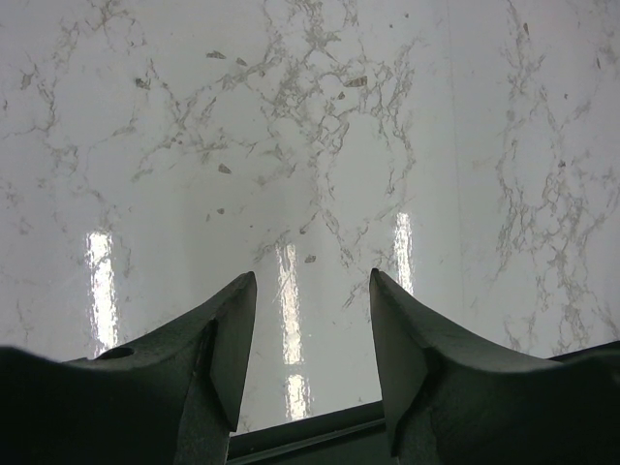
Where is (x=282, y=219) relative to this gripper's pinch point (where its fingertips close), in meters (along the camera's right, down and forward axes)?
(-0.026, -0.031, 0.174)

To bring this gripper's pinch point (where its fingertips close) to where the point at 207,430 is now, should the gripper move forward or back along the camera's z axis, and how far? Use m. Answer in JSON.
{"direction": "back", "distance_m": 0.067}

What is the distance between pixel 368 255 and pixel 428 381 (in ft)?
0.93

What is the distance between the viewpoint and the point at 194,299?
0.30m

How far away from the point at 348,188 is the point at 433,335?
26.9 centimetres

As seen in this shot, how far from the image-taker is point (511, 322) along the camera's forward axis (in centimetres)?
42.0

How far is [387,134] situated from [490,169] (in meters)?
0.13

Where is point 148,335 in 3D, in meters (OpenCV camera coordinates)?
(-0.038, 0.023, 0.086)

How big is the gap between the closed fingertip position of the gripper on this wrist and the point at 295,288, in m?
0.18

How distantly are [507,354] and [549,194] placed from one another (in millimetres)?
448

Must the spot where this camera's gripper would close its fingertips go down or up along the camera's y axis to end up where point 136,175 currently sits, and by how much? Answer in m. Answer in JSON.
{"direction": "up", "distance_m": 0.062}

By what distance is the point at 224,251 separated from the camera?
0.30 metres

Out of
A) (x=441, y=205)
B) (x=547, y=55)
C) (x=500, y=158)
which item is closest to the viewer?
(x=441, y=205)

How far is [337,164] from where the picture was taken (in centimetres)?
34.2

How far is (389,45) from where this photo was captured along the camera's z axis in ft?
1.19

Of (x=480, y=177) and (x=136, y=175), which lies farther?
(x=480, y=177)

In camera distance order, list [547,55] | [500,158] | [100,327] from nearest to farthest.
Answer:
[100,327] → [500,158] → [547,55]

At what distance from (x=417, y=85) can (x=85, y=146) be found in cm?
29.7

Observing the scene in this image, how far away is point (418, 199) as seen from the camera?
0.37 m

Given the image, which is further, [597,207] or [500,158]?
[597,207]

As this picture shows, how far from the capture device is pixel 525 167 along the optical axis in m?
0.43

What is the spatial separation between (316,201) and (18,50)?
23.7cm

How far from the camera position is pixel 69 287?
0.869 ft

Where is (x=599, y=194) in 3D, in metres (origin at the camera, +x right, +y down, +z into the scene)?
(0.361, -0.050, 0.477)

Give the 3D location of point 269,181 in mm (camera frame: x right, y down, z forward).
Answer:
(-38, -44, 319)

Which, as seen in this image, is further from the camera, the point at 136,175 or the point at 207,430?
the point at 136,175

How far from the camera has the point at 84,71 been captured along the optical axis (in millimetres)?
269
